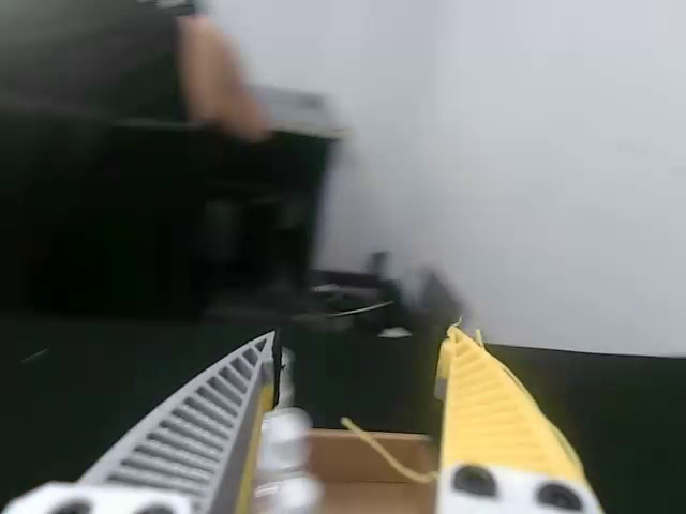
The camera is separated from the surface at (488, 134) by 1.219 m.
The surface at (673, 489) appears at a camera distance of 0.461 m.
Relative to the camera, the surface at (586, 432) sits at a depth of 0.513 m.
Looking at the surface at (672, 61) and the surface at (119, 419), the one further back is the surface at (672, 61).
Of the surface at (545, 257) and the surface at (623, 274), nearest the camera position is the surface at (623, 274).
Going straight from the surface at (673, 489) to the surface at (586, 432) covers 0.088 m.
